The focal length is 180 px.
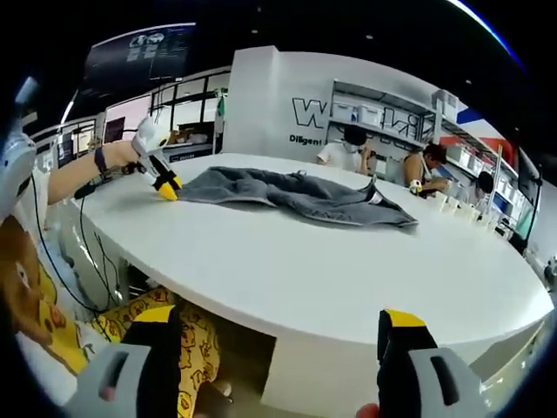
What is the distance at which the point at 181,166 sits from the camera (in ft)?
2.556

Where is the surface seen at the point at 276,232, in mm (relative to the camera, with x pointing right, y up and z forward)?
(-5, -16, 313)

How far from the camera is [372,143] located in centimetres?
235.7

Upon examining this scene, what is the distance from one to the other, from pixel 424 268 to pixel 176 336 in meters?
0.363

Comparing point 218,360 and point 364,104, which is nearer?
point 218,360

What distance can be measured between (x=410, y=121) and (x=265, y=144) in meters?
2.488

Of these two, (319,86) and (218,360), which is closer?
(218,360)

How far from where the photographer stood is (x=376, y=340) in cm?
13.7

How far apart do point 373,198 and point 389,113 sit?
275.4 centimetres

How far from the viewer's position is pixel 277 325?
0.155 m

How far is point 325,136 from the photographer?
8.372 ft

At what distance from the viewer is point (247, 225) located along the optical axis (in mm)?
321

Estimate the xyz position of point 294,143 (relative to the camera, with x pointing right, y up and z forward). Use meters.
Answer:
(0.244, 1.265, 2.714)

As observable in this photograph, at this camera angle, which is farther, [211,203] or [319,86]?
[319,86]

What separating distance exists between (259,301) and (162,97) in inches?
224.93

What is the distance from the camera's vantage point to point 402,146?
221.4cm

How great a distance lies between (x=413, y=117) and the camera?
6.611 feet

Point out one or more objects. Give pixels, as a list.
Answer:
- towel [296,193]
